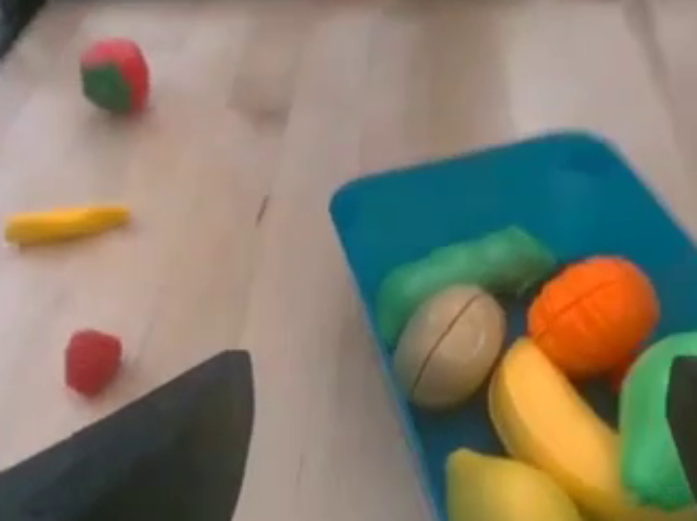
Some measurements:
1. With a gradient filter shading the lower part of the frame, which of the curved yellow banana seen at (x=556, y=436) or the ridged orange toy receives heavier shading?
the curved yellow banana
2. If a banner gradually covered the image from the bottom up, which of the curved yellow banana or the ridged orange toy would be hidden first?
the curved yellow banana
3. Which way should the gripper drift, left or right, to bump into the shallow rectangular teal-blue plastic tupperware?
right
